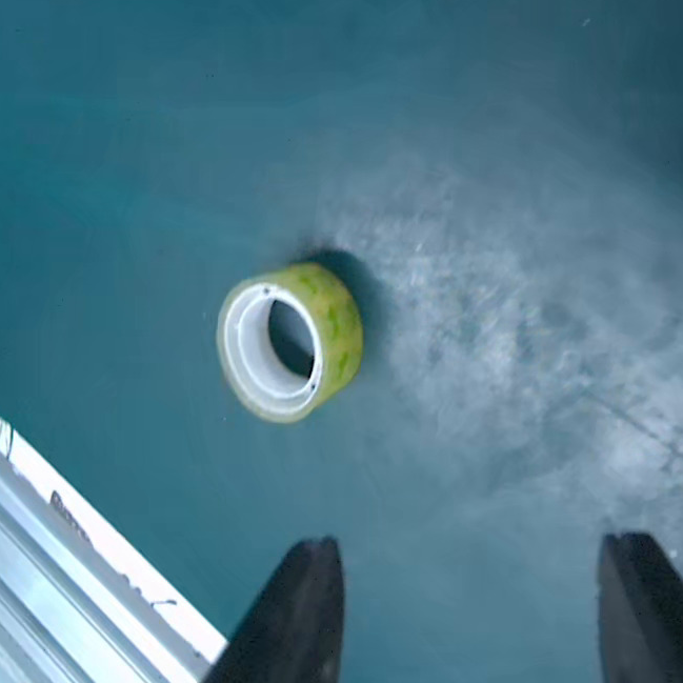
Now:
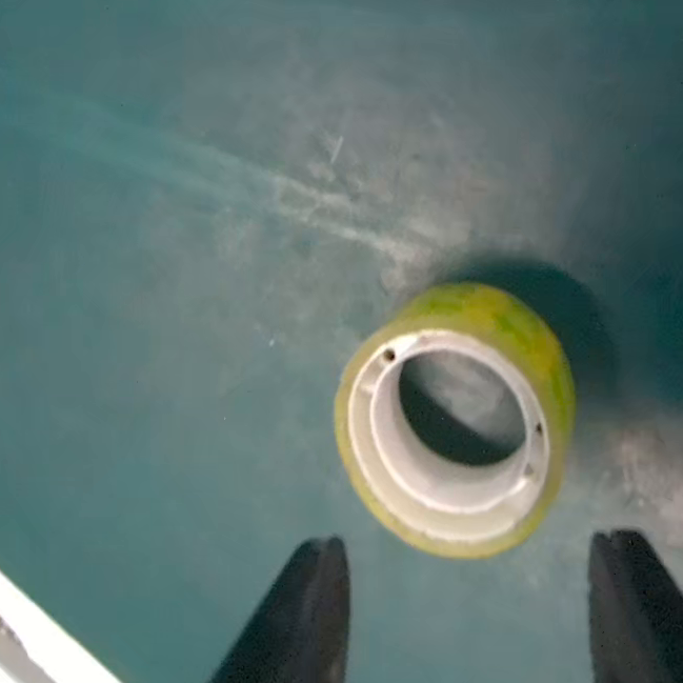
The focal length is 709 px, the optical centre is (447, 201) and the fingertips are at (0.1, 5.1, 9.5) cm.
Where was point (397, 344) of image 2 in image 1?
[248, 293]
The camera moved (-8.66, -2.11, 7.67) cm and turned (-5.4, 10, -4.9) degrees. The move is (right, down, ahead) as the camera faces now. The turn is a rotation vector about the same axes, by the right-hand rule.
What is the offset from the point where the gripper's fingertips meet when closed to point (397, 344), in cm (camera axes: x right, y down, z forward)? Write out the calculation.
Match in image 1: (248, 293)
Lens distortion: small
Without the rotation = (248, 293) rotated by (5.4, -10, 4.9) degrees = (103, 206)
Shift in x = 103 - 397 = -294 px
Pixels from centre = 103 - 447 = -344 px
Depth = (focal length * move right - pixels from centre * move ahead) / shift = (709 * (-8.66) - (-344) * 7.67) / (-294) = (-6139.94 - (-2638.48)) / (-294) = -3501.46 / (-294) = 11.9 cm
Right of the camera ≈ -0.9 cm
Down from the camera ≈ 2.2 cm
Offset = (right, down, depth) - fingertips = (-0.9, 2.2, 11.9) - (0.1, 5.1, 9.5) = (-1.0, -2.9, 2.4) cm
Would the fingertips close on that exact spot? no
